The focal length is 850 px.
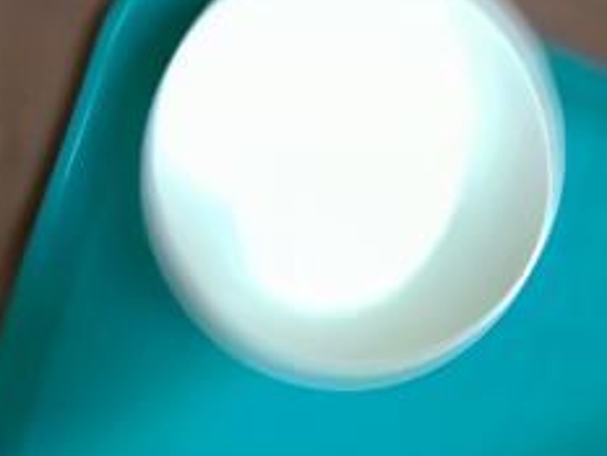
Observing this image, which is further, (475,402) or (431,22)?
(475,402)

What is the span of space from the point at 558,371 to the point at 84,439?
169 millimetres

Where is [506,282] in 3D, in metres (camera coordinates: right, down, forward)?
(0.059, 0.016, 0.247)

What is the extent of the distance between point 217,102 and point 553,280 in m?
0.143

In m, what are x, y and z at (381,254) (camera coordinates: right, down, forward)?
(0.025, 0.009, 0.273)

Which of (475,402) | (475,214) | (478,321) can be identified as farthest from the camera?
(475,402)

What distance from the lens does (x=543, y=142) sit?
0.247 meters

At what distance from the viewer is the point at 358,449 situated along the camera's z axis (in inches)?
11.49

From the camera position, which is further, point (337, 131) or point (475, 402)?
point (475, 402)

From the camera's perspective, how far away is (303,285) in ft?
0.878

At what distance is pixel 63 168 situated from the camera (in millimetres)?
249

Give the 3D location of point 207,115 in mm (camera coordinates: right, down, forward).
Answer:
(-27, -31, 235)

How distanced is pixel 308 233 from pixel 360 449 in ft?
0.265

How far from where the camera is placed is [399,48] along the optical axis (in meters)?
0.259

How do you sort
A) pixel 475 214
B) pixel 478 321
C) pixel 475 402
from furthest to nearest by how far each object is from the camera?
1. pixel 475 402
2. pixel 475 214
3. pixel 478 321

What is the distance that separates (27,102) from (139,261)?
0.059 metres

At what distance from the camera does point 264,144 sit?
259 mm

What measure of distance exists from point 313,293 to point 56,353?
0.271ft

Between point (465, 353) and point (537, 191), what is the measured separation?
0.075 metres

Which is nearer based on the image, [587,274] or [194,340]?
[194,340]

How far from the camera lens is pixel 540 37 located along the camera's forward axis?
11.84 inches

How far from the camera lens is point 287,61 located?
25.2 cm

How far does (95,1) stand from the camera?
0.263 meters
